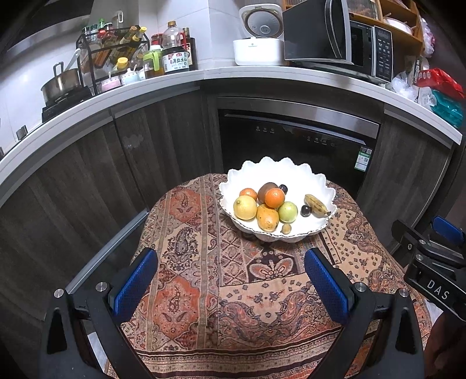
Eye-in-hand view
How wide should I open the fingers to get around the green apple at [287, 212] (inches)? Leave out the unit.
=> 1.9
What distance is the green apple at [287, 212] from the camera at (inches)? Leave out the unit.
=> 15.4
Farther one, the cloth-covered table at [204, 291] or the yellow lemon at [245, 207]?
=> yellow lemon
